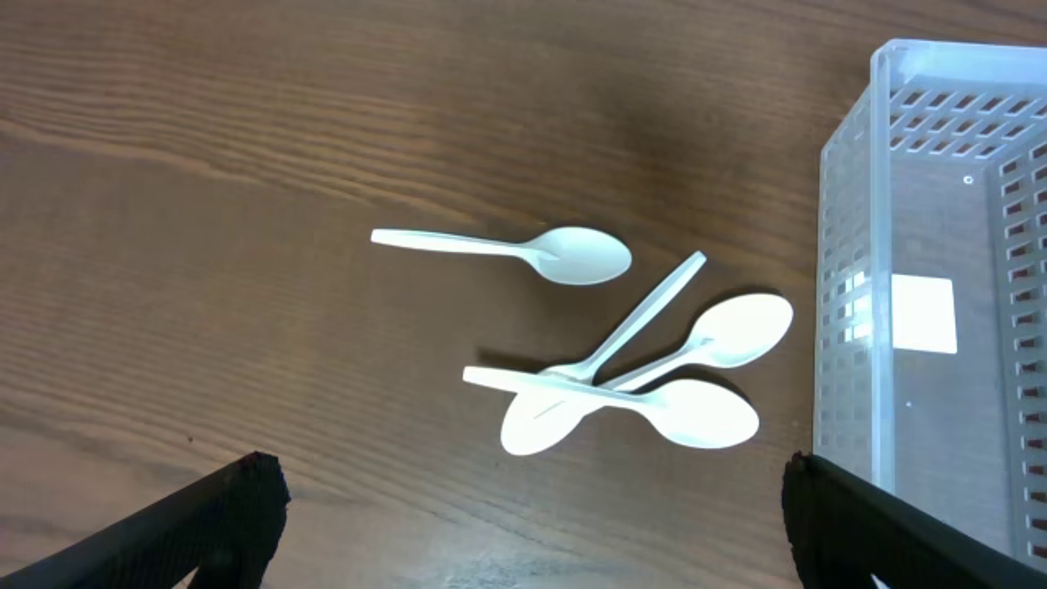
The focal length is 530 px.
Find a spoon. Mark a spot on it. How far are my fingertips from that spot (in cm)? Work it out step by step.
Where the fingertips would meet: pixel (521, 483), depth: about 9.5 cm
Spoon: pixel (704, 418), depth: about 30.5 cm
Ahead = object depth - fingertip depth = 30.5 - 9.5 = 21.0 cm
Right of the fingertips: about 10.3 cm
Down from the fingertips: about 3.7 cm
Total distance = sqrt(ahead^2 + right^2 + down^2) = sqrt(21.0^2 + 10.3^2 + 3.7^2) = 23.7 cm
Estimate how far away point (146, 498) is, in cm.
32.2
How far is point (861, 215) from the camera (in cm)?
27.1
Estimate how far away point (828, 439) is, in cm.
29.2
